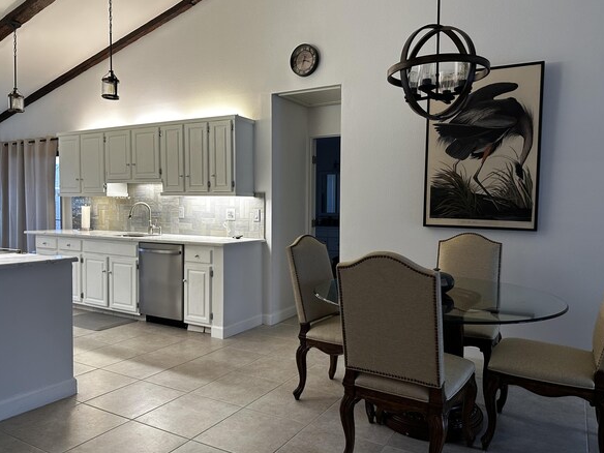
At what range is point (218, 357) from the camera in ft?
12.8

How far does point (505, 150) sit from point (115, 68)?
4.82m

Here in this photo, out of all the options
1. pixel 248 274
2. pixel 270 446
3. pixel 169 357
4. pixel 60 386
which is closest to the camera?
pixel 270 446

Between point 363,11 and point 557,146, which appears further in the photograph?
point 363,11

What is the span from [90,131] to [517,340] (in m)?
5.26

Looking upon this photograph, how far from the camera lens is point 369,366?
2.18 metres

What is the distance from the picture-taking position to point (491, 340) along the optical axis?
2.97 m

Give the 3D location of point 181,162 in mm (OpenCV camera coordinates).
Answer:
(-1289, -680, 5056)

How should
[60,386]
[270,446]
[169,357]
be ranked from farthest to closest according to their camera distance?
1. [169,357]
2. [60,386]
3. [270,446]

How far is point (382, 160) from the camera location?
13.9 ft

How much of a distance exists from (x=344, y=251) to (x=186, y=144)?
2.05 m

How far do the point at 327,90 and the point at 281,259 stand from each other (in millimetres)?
1813

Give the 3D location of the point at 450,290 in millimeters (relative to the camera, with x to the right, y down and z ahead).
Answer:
(865, 371, 2719)

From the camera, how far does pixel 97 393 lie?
3.16 metres

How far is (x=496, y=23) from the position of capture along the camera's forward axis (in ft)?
12.2

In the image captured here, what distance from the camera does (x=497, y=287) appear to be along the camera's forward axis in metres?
2.91

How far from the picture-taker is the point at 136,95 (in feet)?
19.1

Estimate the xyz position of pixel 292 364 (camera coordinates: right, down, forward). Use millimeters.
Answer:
(-78, 1097, 3727)

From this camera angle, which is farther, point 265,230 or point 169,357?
point 265,230

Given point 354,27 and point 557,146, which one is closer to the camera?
point 557,146

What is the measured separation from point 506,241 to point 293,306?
8.10ft

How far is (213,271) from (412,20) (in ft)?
9.43

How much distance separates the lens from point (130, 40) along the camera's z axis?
5.80 meters
